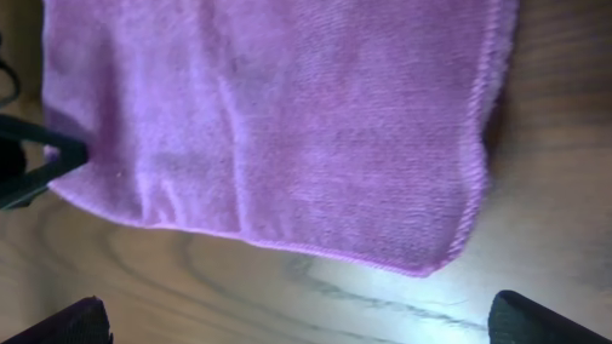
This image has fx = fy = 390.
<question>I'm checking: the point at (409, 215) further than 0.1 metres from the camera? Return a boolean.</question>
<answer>true</answer>
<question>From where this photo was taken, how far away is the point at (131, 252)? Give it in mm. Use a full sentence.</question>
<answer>Seen from the camera, the point at (131, 252) lies at a depth of 300 millimetres.</answer>
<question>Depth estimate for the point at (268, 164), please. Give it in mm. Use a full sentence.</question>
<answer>The point at (268, 164) lies at roughly 216 millimetres from the camera.</answer>
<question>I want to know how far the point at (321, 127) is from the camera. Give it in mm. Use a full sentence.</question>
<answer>The point at (321, 127) has a depth from the camera of 196 millimetres.</answer>
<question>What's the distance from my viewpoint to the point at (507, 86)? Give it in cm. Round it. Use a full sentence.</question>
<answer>Along the camera's viewing axis, the point at (507, 86) is 15 centimetres out.</answer>
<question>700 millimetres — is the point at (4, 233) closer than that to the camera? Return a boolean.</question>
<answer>true</answer>
